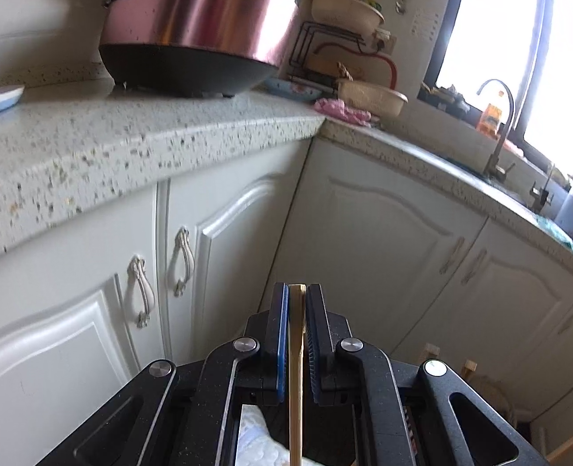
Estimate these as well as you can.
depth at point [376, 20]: 700 mm
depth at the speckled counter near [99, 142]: 138 mm
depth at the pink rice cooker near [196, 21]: 256 mm
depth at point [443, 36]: 821 mm
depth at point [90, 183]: 137 mm
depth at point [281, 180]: 544 mm
